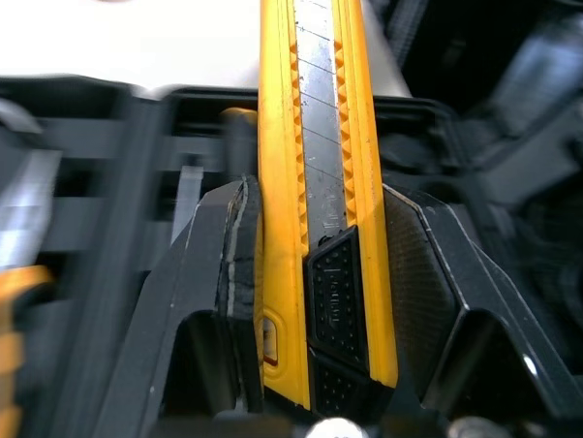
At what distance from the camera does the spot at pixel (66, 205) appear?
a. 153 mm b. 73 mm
a

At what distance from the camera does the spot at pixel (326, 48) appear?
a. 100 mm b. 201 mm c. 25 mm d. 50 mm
a

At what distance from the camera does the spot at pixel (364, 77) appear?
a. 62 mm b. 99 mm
b

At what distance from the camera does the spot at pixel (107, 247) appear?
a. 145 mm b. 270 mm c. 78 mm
a

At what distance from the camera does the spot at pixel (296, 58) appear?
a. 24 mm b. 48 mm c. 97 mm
c

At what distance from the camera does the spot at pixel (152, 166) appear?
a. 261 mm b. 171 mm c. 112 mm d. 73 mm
b

